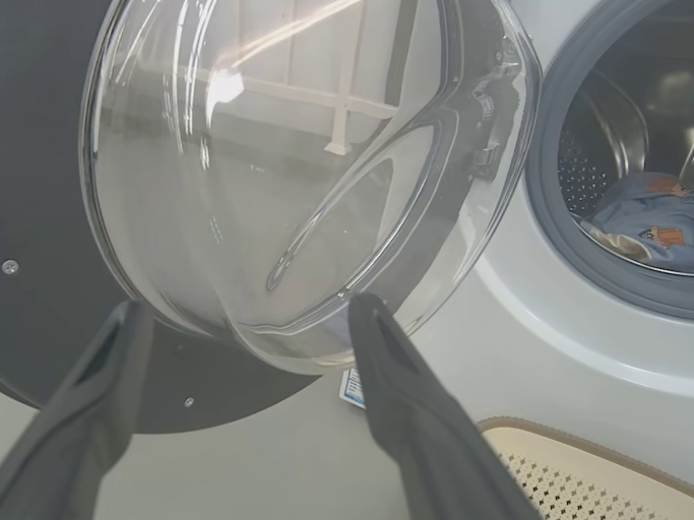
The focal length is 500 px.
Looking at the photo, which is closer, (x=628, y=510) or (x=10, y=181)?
(x=10, y=181)

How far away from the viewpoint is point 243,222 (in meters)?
0.26

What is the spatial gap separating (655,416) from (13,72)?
2.052 feet

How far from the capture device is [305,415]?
71.5cm

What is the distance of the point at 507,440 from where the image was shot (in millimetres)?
598

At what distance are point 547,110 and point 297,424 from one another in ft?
1.62

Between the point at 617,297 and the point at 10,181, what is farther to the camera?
the point at 617,297

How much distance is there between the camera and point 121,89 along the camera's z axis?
204 mm

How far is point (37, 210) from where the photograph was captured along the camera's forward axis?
204mm

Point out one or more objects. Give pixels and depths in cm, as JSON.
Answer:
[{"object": "light blue clothes", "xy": [672, 222], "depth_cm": 60.8}, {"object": "cream basket", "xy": [629, 516], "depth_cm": 57.8}]

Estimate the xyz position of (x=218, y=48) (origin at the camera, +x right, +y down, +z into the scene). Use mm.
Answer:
(-57, -97, 215)

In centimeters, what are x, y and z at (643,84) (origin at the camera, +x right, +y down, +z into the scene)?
(39.1, -23.4, 70.3)

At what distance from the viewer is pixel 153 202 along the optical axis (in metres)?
0.23

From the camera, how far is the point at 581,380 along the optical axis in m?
0.57

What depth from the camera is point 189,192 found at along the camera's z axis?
23.7 centimetres

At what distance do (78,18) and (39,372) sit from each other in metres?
0.18

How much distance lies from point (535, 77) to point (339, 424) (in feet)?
1.76

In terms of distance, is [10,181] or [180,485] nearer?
[10,181]
